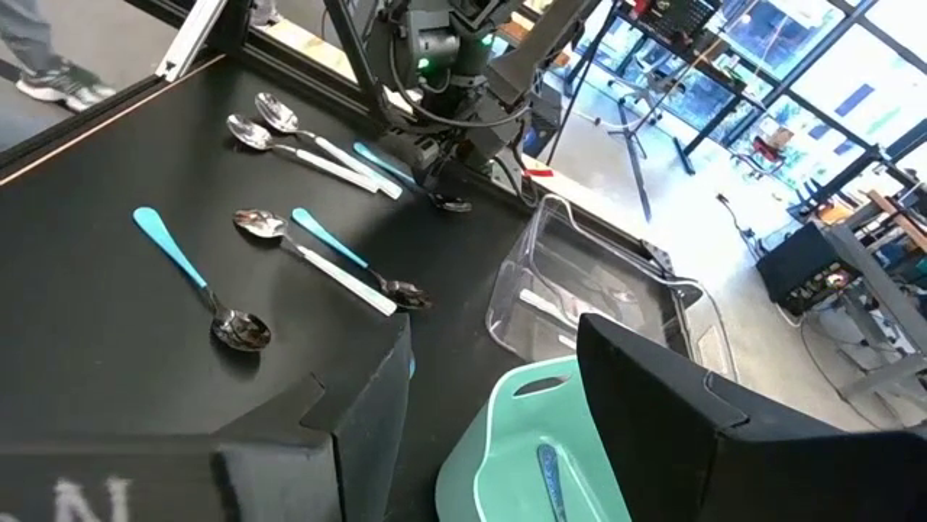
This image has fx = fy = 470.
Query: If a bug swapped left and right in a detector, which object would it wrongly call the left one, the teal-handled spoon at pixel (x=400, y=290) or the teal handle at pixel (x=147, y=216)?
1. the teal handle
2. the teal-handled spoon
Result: 2
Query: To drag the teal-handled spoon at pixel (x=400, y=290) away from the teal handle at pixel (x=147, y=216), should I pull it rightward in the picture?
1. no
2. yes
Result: 2
